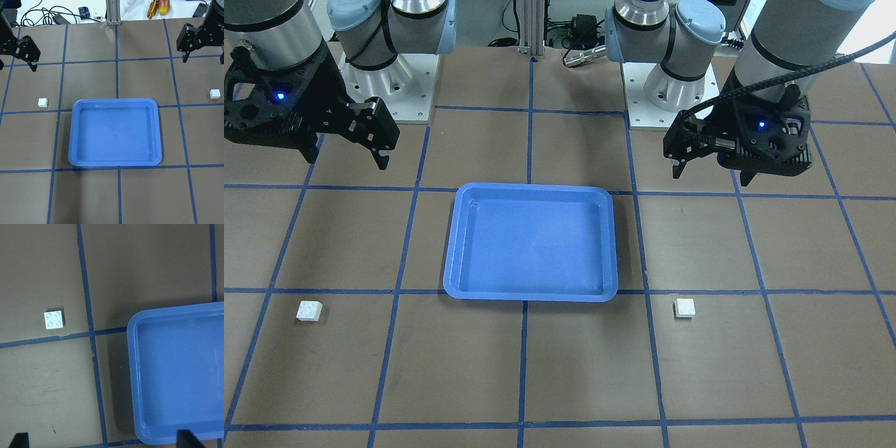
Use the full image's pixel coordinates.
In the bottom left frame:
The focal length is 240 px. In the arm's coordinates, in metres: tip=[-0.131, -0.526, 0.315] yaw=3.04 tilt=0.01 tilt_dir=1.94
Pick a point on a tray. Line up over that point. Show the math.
Tray: pixel (190, 375)
Where the gripper would land: (88, 358)
Gap right in the image ≈ 0.203 m
Gap up in the image ≈ -0.037 m
Image right, in the arm's axes = (cos(yaw), sin(yaw)) = (cos(3.04), sin(3.04)) = (-0.995, 0.101)
Image up, in the arm's axes = (-sin(yaw), cos(yaw)) = (-0.101, -0.995)
Move = gap right × image right + gap up × image up = 0.203 × (-0.995, 0.101) + (-0.037) × (-0.101, -0.995) = (-0.198, 0.057) m
Target = tip + move = (-0.131, -0.526) + (-0.198, 0.057) = (-0.329, -0.469) m
Length of the move = √((-0.198)² + 0.057²) = 0.206 m
Lined up before moving (within 0.02 m)? 0.206 ≥ 0.02, so no
